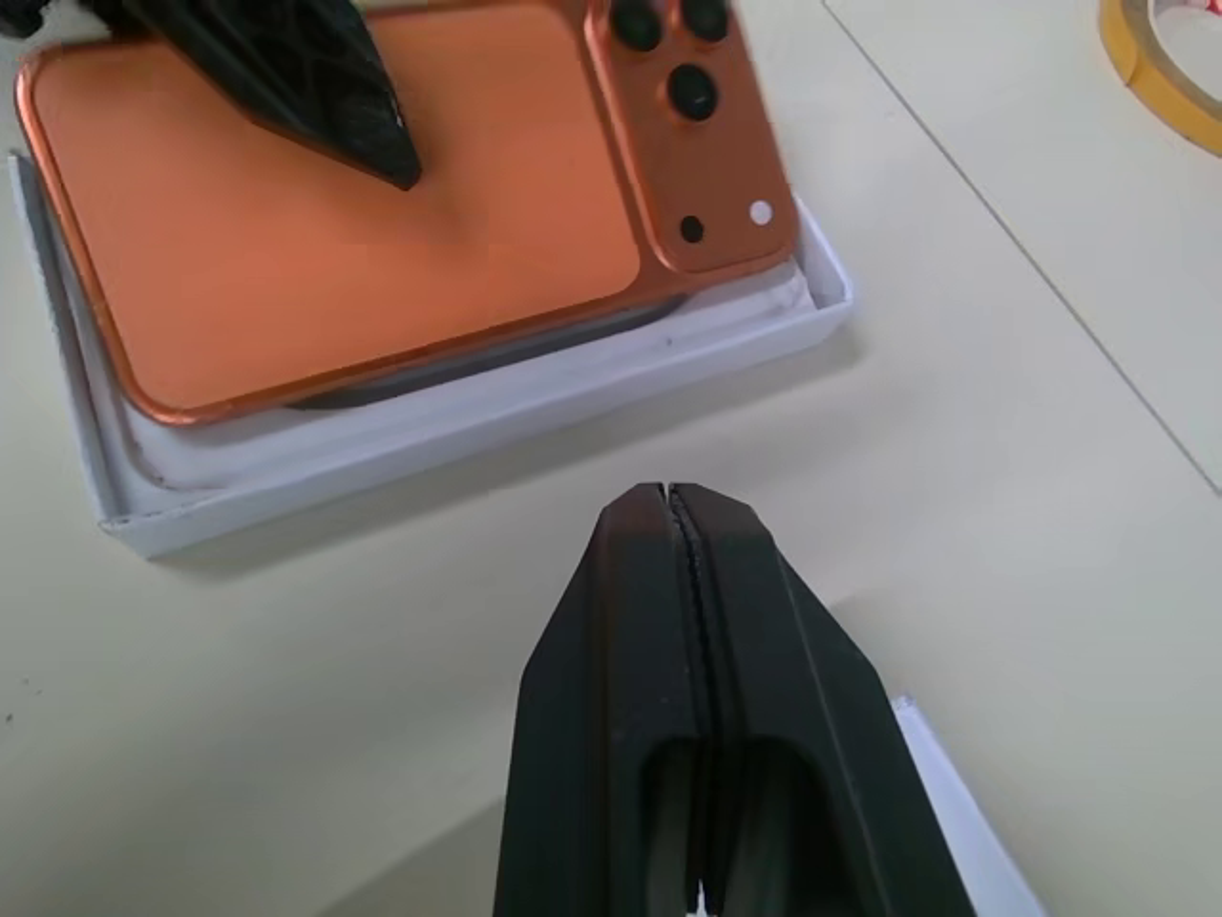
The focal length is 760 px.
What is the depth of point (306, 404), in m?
0.166
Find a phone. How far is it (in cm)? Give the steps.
Location: (604, 180)
Endpoints: (68, 250), (755, 82)
Size in the image = sqrt((755 - 68)^2 + (250 - 82)^2) = 707 px
Actual size ≈ 15.8 cm
Depth = focal length * actual size / size in the image = 760 * 15.8 / 707 = 17.0 cm
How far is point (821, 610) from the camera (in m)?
0.072
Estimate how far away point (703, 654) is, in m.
0.066
